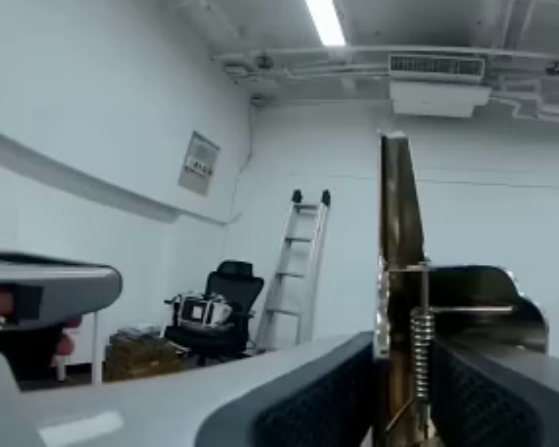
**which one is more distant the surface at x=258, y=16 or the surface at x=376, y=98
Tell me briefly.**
My answer is the surface at x=376, y=98.

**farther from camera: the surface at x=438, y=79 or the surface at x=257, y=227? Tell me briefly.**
The surface at x=257, y=227 is farther.

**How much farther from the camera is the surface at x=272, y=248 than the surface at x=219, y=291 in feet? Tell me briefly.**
About 9 ft.

